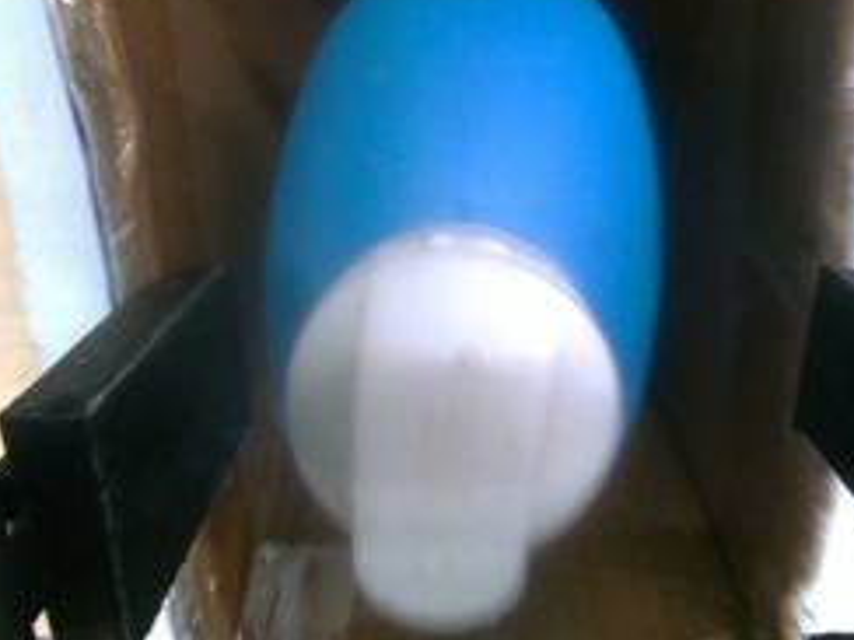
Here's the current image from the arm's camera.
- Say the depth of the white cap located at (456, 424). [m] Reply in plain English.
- Relative to the camera, the white cap located at (456, 424) sits at a depth of 0.078 meters.
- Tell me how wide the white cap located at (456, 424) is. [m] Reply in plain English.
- Width-wise, the white cap located at (456, 424) comes in at 0.036 meters.
